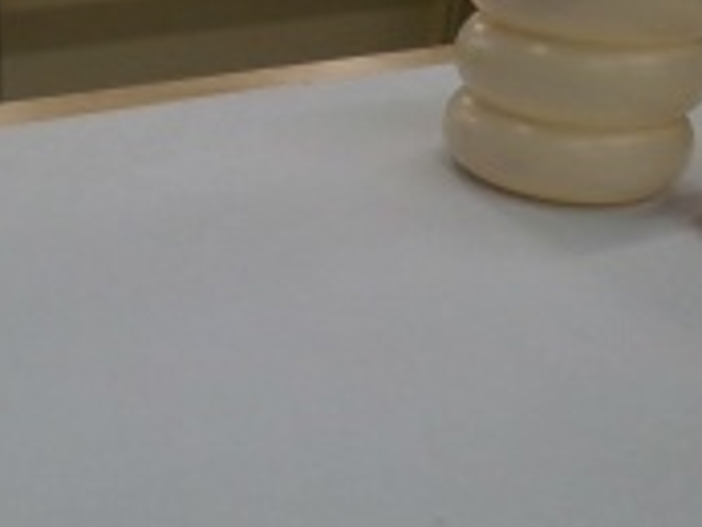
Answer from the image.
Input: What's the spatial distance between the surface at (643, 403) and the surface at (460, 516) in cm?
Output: 7.8
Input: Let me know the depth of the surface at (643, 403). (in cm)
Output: 26.0
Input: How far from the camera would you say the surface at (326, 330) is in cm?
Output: 27.7
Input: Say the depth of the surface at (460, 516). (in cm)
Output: 20.8
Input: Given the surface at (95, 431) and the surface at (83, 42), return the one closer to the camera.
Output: surface at (95, 431)
